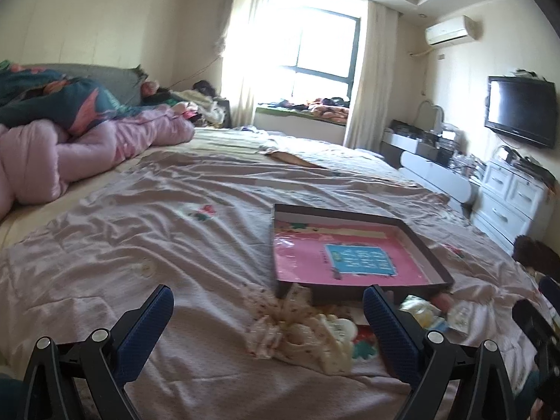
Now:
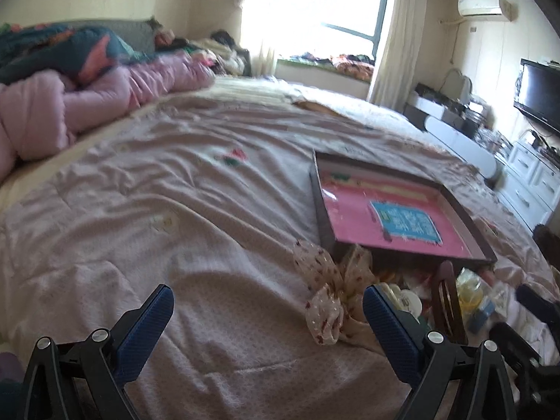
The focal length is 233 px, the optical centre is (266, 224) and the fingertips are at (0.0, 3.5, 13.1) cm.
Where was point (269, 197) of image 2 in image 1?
[230, 247]
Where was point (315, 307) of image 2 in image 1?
[253, 332]
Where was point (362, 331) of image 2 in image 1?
[298, 352]
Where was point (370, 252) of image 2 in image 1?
[310, 289]
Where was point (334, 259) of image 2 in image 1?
[277, 295]
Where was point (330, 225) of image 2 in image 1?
[276, 268]
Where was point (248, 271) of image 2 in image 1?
[206, 306]
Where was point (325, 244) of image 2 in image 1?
[274, 284]
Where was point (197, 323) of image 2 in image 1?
[166, 344]
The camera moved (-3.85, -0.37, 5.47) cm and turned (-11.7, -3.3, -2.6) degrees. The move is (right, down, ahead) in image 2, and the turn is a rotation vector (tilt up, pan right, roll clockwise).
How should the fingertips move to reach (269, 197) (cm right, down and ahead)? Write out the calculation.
In image 1: (230, 247)
Lens distortion: small
With the camera's turn undone = (230, 247) rotated by (11.7, 3.3, 2.6) degrees = (244, 198)
Disparity in x = 244 - 269 = -25 px
Pixels from centre = 244 - 266 = -22 px
Depth = (focal length · move right - pixels from centre · move ahead) / disparity = (233 · (-3.85) - (-22) · 5.47) / (-25) = (-897.05 - (-120.34)) / (-25) = -776.71 / (-25) = 31.1 cm
Right of the camera = (x - centre x) · depth / focal length = (269 - 266) · 31.1 / 233 = 0.4 cm
Down from the camera = (y - centre y) · depth / focal length = (197 - 224) · 31.1 / 233 = -3.6 cm
Offset = (right, down, depth) - fingertips = (0.4, -3.6, 31.1) - (0.0, 3.5, 13.1) = (0.4, -7.1, 18.0) cm
Would closing now pinch that exact spot? no
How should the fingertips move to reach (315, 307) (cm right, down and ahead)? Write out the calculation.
In image 1: (253, 332)
Lens distortion: too large to triangulate
Depth ≈ 15.6 cm
Right of the camera ≈ 3.5 cm
Down from the camera ≈ 5.9 cm
Offset = (right, down, depth) - fingertips = (3.5, 5.9, 15.6) - (0.0, 3.5, 13.1) = (3.5, 2.4, 2.5) cm
Would closing now pinch that exact spot? no
